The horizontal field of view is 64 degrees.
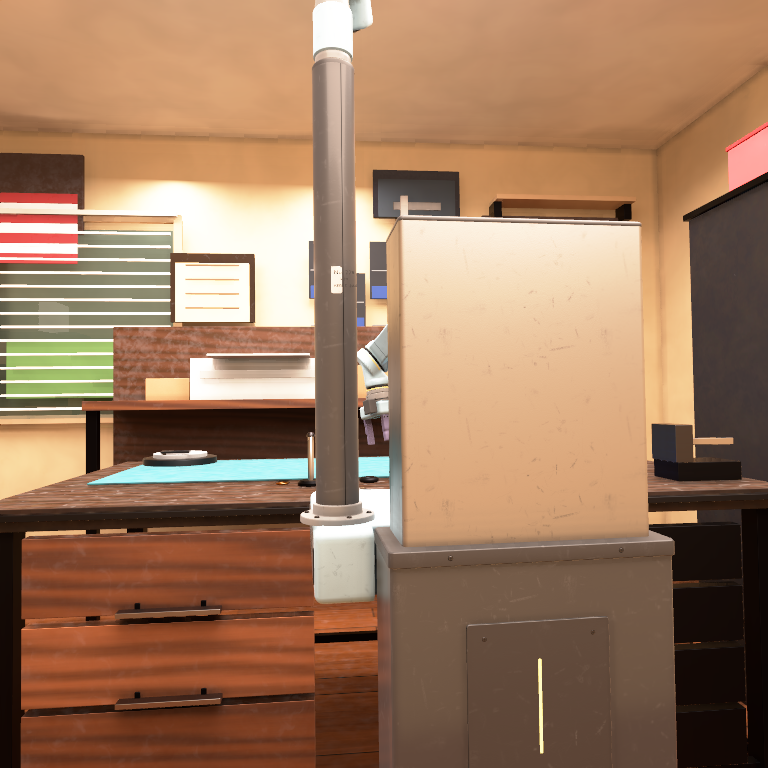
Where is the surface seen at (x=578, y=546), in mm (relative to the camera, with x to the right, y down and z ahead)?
(191, 160, 600)

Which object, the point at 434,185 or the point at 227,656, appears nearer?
the point at 227,656

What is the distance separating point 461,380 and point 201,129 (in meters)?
3.678

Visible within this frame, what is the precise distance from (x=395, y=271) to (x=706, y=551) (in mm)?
1233

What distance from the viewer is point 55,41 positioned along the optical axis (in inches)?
110.44

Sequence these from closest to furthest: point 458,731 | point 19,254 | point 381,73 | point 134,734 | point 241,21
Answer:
point 458,731, point 134,734, point 241,21, point 381,73, point 19,254

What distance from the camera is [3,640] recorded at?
4.425ft

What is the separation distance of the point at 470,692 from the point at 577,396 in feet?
1.006

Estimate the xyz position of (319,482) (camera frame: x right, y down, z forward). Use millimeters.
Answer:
(-76, 117, 723)

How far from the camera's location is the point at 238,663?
4.398ft

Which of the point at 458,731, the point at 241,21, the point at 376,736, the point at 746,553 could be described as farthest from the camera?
the point at 241,21

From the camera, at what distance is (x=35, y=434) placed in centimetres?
366.7

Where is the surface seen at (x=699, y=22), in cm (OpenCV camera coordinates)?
(140.9, -161.5, 272.5)

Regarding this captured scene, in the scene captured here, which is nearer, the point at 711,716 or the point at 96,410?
the point at 711,716

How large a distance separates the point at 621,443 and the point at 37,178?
157.37 inches

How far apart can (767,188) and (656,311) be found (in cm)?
215.5

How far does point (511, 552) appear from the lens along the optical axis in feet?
1.938

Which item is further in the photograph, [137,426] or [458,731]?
[137,426]

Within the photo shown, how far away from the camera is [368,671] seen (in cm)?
243.3

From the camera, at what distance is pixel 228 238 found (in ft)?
12.513

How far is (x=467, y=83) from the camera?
10.574 ft

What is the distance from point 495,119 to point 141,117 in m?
2.081

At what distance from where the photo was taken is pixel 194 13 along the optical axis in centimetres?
261.7
